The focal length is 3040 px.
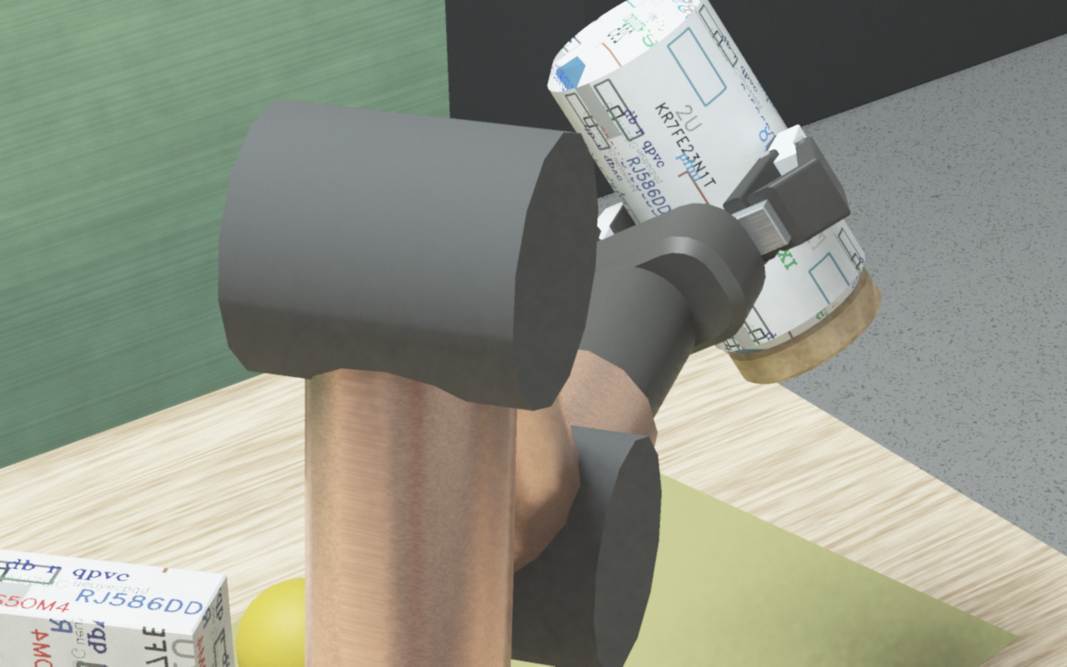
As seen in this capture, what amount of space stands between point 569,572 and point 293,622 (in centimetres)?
34.8

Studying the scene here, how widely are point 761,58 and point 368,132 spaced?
2.540 m

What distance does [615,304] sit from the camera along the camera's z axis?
1.057 m

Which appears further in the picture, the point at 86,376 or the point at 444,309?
the point at 86,376

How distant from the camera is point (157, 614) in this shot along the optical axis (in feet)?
3.385

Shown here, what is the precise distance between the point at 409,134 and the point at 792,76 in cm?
258.2

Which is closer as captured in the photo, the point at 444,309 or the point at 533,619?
the point at 444,309

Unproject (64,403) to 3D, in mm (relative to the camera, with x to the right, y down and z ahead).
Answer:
(-254, 38, 1652)

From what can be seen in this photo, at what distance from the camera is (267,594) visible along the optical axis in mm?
1278

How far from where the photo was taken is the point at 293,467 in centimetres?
147.1

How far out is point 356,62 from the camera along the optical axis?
1.682 metres

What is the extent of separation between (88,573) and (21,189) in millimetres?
562

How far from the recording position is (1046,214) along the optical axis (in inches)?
126.22

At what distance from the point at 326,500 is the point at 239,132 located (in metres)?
0.831

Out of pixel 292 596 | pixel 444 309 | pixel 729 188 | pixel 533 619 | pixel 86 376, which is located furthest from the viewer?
pixel 86 376

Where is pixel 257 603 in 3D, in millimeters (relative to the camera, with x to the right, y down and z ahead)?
(-116, 113, 1277)

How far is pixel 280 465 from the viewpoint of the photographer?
147.3cm

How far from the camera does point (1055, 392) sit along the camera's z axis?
288.0cm

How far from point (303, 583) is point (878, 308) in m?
0.277

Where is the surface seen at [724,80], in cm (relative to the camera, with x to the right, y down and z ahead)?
(7.1, -9.4, 113.6)

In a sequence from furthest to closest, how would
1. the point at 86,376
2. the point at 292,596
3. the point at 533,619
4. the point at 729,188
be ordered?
the point at 86,376 > the point at 292,596 > the point at 729,188 > the point at 533,619

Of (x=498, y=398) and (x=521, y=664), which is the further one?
(x=521, y=664)

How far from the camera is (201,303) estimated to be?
1.681 metres
